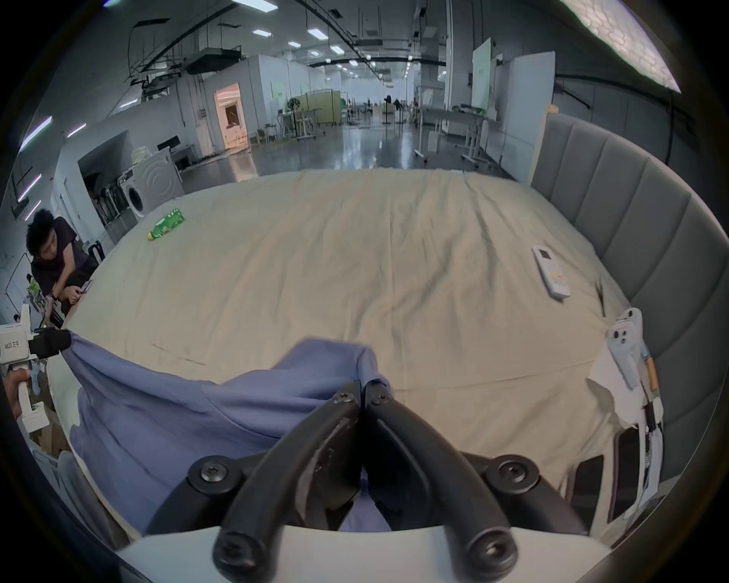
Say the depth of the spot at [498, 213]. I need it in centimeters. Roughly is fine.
49
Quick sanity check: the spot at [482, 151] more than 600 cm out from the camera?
no
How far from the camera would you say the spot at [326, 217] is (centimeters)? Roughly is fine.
48
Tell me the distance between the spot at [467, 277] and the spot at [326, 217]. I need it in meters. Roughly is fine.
0.34
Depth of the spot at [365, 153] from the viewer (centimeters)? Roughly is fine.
280
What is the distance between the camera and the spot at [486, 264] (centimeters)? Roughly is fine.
36
